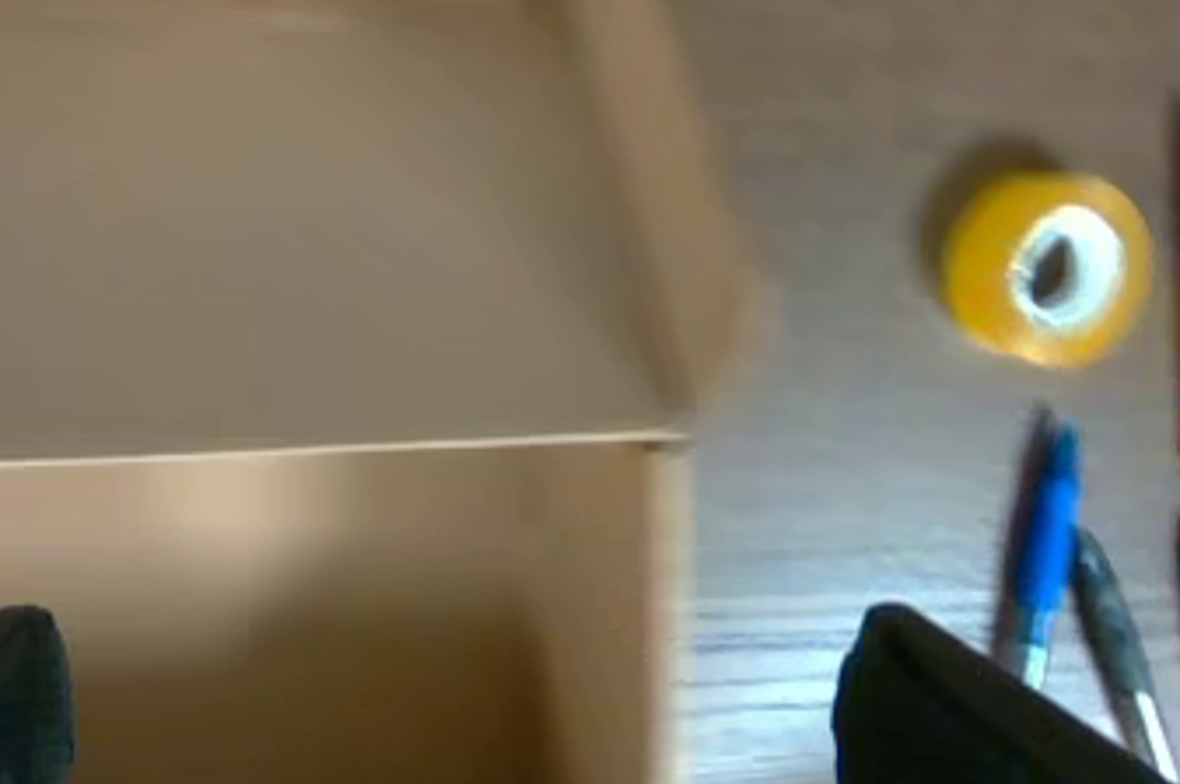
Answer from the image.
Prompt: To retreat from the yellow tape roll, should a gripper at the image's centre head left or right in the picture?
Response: Left.

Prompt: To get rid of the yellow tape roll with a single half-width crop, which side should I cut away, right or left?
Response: Right.

